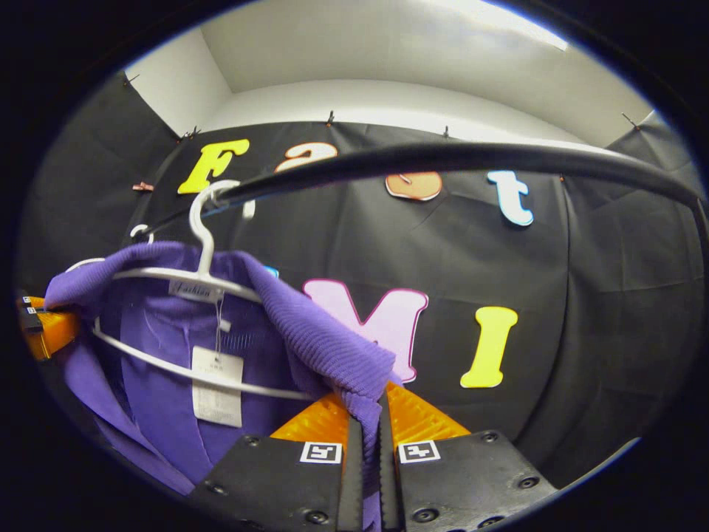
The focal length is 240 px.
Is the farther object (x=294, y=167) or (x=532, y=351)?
(x=532, y=351)

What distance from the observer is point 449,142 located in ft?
0.294

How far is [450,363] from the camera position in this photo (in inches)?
24.28

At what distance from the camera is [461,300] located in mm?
656

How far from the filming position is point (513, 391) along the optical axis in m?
0.584

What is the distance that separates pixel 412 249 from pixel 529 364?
2.123 ft

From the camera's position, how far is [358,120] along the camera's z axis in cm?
82.9

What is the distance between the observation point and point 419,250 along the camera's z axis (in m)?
0.690

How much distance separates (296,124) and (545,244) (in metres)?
1.146

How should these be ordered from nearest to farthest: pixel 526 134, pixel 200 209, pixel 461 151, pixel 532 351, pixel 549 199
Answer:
pixel 461 151 < pixel 200 209 < pixel 532 351 < pixel 549 199 < pixel 526 134

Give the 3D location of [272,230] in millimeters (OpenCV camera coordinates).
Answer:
(-258, -129, 710)

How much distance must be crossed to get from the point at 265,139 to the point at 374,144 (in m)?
0.444

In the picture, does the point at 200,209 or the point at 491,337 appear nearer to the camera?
the point at 200,209

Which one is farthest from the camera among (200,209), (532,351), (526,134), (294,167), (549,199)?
(526,134)

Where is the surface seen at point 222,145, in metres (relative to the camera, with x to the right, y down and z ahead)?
(-0.579, -0.596, 0.787)

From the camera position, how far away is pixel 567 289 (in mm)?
655

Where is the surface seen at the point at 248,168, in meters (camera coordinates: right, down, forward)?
(-0.400, -0.413, 0.757)

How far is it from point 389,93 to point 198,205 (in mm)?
1678

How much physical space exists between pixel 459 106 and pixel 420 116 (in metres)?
0.369

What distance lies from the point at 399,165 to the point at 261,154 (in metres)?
0.885

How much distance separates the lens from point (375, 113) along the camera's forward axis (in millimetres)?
1128

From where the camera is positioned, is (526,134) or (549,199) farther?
(526,134)

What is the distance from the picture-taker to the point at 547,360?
606 mm
